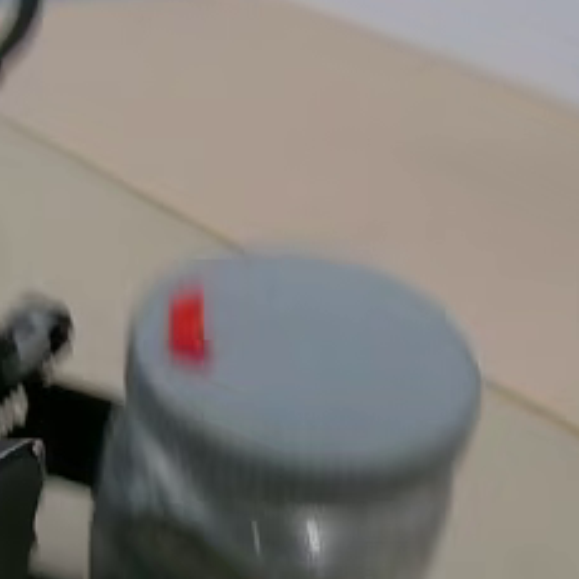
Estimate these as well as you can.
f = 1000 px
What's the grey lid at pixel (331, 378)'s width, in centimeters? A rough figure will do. The grey lid at pixel (331, 378): about 5 cm.
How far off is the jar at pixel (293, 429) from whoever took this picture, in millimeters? Roughly 131 mm from the viewpoint.
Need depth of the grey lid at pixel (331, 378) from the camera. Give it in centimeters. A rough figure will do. Maybe 14 cm.
